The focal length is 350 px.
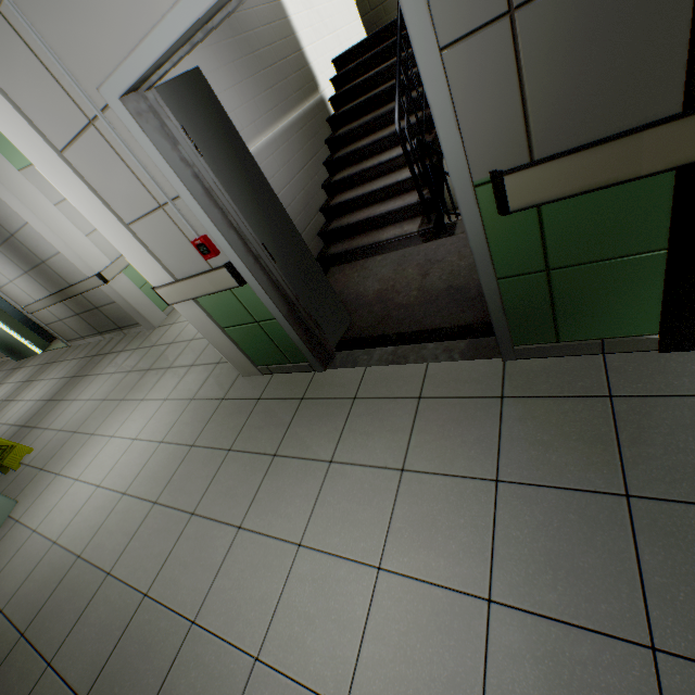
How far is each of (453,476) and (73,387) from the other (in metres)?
6.39

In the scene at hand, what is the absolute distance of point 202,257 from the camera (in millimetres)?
2402

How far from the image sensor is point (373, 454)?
2133 mm

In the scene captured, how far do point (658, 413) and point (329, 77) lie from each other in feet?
18.3

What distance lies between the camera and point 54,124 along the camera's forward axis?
197cm

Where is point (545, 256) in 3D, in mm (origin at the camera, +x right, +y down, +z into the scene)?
(926, -424, 1624)

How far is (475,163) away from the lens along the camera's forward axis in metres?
1.43

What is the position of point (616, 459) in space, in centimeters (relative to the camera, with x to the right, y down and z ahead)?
(118, 50, 153)

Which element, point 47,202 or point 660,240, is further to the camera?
point 47,202

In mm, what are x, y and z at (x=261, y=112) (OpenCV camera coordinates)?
(-922, -2512, 3713)

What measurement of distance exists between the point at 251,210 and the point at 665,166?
84.0 inches

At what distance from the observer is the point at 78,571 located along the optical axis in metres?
2.60

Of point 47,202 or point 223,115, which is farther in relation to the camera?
point 47,202

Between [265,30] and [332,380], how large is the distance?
404 cm

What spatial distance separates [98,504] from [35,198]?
4.22 meters

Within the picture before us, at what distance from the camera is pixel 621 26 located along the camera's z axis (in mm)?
1037

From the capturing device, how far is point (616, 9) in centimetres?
102

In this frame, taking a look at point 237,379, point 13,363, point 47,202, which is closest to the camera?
point 237,379

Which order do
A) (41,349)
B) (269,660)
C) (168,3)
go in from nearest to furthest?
(168,3) < (269,660) < (41,349)

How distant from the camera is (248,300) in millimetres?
2588

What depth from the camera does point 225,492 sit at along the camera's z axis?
248 centimetres

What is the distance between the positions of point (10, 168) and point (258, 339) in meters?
4.49

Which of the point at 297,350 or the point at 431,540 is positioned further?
the point at 297,350
